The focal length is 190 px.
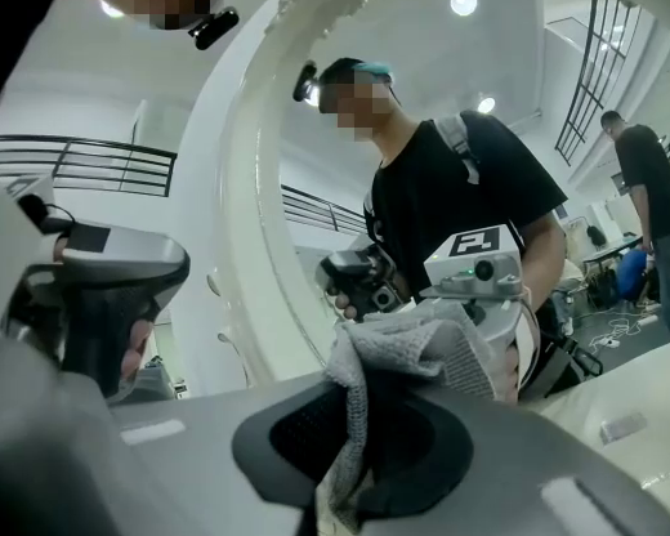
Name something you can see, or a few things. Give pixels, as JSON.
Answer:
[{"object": "black T-shirt", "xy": [460, 191]}, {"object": "glass", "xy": [487, 114]}]

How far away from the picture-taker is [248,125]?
7.71 inches

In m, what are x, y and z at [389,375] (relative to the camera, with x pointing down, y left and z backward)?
(0.054, -0.026, -0.087)

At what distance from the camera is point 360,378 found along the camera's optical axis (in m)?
0.085

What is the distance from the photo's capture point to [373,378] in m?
0.086

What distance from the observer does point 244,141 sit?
0.194 meters

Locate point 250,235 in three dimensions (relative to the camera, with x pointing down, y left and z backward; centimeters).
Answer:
(-3.0, 7.6, -17.1)

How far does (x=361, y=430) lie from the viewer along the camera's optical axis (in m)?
0.082

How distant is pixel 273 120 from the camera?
0.706 ft

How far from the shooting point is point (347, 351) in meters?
0.091

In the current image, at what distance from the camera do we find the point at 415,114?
3519mm
